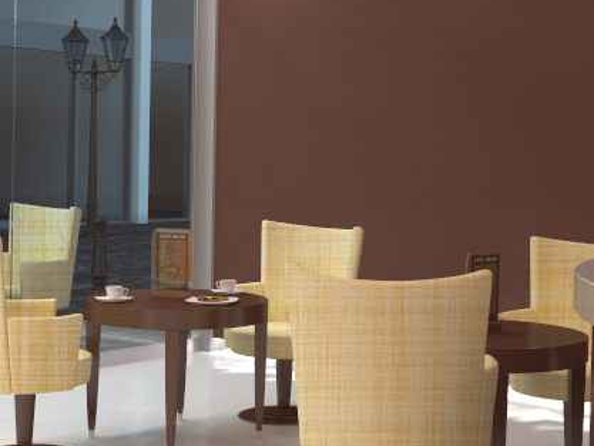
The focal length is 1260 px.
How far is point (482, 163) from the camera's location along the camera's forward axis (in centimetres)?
743

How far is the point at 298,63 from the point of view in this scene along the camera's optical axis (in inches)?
328

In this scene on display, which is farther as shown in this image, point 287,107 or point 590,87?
point 287,107

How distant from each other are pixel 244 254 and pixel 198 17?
5.45 ft

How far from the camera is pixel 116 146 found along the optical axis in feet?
26.9

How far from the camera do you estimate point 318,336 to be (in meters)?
4.23

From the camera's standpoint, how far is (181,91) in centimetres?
865

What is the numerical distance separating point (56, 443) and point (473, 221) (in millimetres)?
2801

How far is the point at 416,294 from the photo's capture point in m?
4.08

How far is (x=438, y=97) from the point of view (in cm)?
763

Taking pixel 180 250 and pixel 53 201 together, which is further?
pixel 53 201

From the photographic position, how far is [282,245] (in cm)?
705

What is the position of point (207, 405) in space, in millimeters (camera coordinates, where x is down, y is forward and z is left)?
(999, 7017, 489)

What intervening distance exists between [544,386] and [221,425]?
1.82m

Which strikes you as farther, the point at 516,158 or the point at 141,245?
the point at 141,245

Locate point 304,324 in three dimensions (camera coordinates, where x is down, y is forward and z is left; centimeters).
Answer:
(34, 429, -3)

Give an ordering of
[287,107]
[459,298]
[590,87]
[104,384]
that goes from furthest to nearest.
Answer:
1. [287,107]
2. [104,384]
3. [590,87]
4. [459,298]

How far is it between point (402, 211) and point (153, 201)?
174 centimetres

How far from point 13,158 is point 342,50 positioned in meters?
2.16

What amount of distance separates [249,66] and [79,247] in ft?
5.60

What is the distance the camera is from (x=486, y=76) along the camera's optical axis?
7.39 metres

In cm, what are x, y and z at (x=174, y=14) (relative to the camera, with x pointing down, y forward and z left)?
(-141, 856, 83)

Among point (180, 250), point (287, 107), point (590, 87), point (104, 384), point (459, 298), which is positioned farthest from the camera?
point (287, 107)
